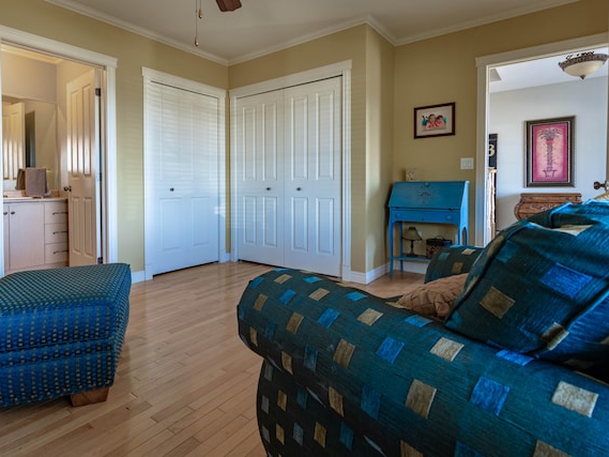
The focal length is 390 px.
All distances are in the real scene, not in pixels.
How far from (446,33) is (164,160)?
3.19 meters

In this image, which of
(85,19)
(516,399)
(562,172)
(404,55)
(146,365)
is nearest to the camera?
(516,399)

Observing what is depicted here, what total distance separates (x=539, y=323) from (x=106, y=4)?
13.2 feet

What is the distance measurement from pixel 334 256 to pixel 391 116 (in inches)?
65.6

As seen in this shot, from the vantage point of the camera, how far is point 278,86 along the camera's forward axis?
4.32 m

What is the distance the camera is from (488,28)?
3712 millimetres

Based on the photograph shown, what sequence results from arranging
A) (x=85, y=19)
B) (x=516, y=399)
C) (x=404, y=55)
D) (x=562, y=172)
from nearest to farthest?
1. (x=516, y=399)
2. (x=85, y=19)
3. (x=404, y=55)
4. (x=562, y=172)

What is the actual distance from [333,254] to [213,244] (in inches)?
62.8

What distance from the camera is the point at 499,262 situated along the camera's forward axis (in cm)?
62

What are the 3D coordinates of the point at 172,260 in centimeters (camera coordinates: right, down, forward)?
(-147, 36, 427)

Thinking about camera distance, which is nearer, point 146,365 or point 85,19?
point 146,365

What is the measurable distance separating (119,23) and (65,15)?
0.47 metres

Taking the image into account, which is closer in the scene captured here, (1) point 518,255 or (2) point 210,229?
(1) point 518,255

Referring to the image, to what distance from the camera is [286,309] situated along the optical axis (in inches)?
35.9

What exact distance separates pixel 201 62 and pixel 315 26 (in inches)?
57.5

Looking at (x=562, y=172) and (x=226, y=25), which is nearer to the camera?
(x=226, y=25)

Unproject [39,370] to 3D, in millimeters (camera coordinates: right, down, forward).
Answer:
(-1073, 575, 1527)

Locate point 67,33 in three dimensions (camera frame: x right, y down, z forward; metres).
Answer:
(-2.06, -1.69, 3.29)

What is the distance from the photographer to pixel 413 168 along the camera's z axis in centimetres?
421

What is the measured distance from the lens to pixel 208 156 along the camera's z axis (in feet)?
15.1

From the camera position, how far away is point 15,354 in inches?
58.6

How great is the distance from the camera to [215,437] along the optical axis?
1.47m

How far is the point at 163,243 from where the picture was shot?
4148mm
